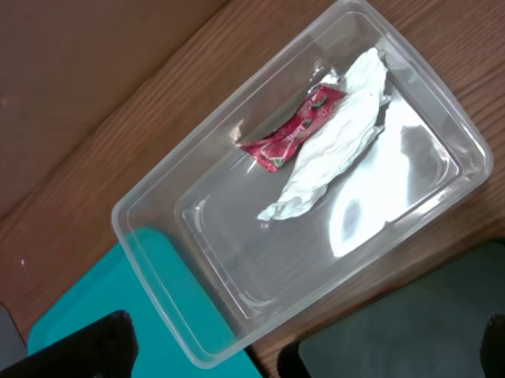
How big is the sideways gap from the hand to the tub at pixel (176, 233), and which way in cm?
left: 16.5 centimetres
Advance the TCP 20 centimetres along its approach direction: would it remain short of the tub at pixel (176, 233)? (yes/no)
yes
